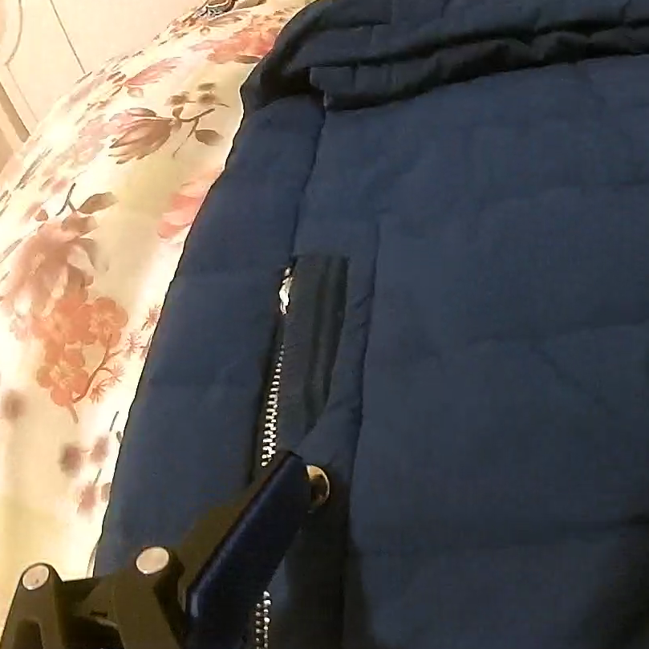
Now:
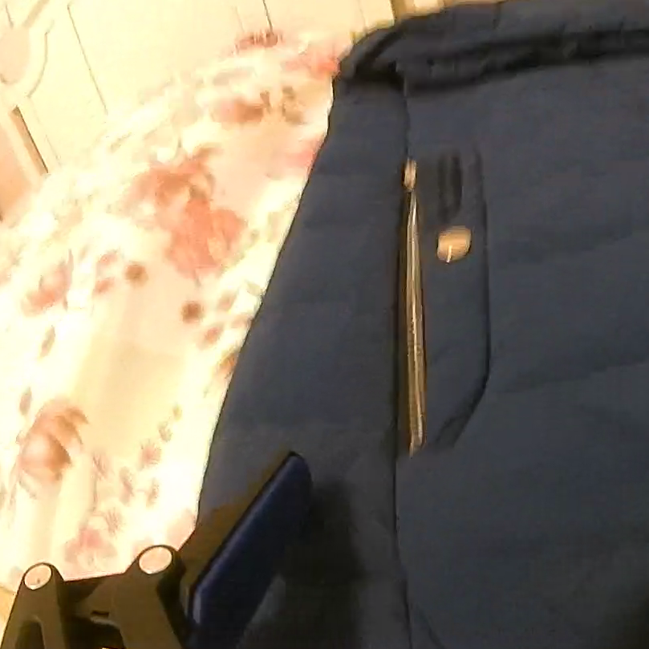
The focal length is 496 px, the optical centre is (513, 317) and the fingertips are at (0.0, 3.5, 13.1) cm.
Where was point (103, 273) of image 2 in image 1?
out of view
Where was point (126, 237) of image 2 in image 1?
[4, 349]
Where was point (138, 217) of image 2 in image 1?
[15, 318]
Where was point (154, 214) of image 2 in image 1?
[30, 314]
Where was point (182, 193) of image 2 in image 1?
[60, 278]
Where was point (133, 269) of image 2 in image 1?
[9, 402]
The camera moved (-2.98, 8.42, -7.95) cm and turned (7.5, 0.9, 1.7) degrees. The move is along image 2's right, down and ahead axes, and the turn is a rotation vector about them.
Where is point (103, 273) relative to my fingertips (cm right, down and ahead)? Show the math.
Same point in image 1: out of view, so can't triangulate
Depth by eye: about 19.2 cm
Right of the camera: about -21.4 cm
Down from the camera: about -2.3 cm
From the fingertips = (right, down, depth) - fingertips = (-21.4, -2.3, 19.2) - (0.0, 3.5, 13.1) = (-21.4, -5.8, 6.1) cm
Would closing now pinch that exact spot? no
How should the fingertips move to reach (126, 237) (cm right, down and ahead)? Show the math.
Same point in image 1: (4, 349)
Lens distortion: too large to triangulate
Depth by eye: about 21.2 cm
Right of the camera: about -21.7 cm
Down from the camera: about -4.4 cm
From the fingertips = (right, down, depth) - fingertips = (-21.7, -4.4, 21.2) - (0.0, 3.5, 13.1) = (-21.7, -7.9, 8.1) cm
Would closing now pinch that exact spot? no
